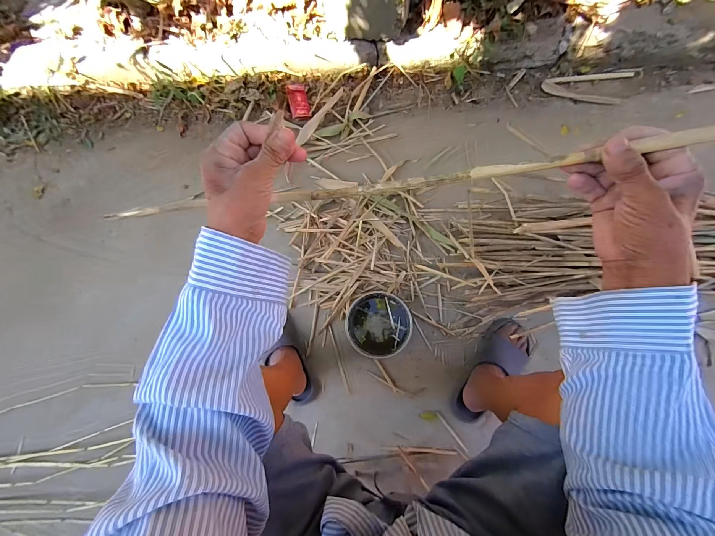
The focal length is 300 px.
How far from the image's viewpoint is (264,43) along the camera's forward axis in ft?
2.902

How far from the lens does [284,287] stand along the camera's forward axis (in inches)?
14.04

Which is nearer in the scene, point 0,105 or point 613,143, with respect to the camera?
point 613,143

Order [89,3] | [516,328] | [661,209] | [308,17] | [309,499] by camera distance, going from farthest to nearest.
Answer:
[89,3], [308,17], [516,328], [309,499], [661,209]

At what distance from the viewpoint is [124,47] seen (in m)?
0.918

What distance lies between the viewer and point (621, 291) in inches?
11.37

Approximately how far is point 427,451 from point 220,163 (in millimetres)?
778

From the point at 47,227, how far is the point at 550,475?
1.359 m

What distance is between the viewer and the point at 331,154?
89.9 cm

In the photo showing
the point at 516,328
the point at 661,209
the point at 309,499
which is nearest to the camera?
the point at 661,209

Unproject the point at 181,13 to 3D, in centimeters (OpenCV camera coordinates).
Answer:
(-52.1, -75.3, 89.3)

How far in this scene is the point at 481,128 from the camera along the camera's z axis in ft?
2.930

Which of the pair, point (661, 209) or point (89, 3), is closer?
point (661, 209)

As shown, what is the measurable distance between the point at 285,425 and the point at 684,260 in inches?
18.59

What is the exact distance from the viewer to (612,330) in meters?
0.298

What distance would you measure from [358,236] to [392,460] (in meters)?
0.573

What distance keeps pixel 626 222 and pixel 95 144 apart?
1.323 m

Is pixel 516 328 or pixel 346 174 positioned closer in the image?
pixel 516 328

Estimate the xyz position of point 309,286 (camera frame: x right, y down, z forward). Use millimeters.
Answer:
(-133, 51, 842)

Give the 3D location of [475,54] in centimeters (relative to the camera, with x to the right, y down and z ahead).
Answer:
(32.6, -59.3, 83.6)

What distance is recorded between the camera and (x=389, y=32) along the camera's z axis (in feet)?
2.691

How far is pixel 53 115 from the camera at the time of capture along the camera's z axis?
98.4 cm

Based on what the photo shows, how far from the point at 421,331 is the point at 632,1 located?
102.9cm
